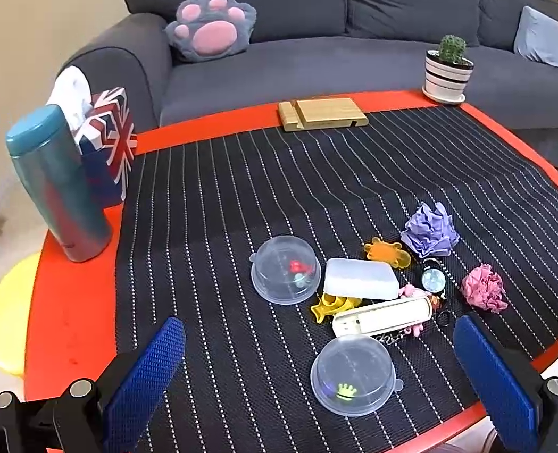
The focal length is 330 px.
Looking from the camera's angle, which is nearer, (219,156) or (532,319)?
(532,319)

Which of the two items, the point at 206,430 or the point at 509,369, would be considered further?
the point at 206,430

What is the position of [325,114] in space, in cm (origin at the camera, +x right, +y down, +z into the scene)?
(6.8, -17.0, 46.9)

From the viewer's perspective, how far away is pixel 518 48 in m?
1.059

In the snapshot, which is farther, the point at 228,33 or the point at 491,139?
the point at 228,33

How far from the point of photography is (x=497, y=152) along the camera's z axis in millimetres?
414

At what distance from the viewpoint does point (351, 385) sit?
19.0 cm

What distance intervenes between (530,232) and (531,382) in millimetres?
328

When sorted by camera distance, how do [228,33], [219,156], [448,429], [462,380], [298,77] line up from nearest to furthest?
[448,429] < [462,380] < [219,156] < [298,77] < [228,33]

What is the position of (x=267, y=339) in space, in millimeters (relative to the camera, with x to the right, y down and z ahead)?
(-10, 87, 242)

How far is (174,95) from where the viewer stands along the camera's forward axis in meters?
0.708

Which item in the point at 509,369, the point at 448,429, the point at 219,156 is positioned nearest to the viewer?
the point at 509,369

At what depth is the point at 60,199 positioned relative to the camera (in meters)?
0.261

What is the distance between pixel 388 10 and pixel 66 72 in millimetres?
1124

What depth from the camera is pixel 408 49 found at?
0.948 m

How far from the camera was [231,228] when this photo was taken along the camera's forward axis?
32.3cm

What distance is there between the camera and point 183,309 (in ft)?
0.870

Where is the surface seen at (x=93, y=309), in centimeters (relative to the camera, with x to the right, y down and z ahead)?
(-17.8, 7.7, 26.8)

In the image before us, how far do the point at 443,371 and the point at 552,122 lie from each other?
124.2cm

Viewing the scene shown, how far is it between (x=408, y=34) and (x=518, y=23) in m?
0.635

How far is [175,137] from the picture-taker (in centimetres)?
47.5

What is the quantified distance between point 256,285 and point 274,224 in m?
0.070

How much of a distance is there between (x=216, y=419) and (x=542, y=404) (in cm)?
20.4
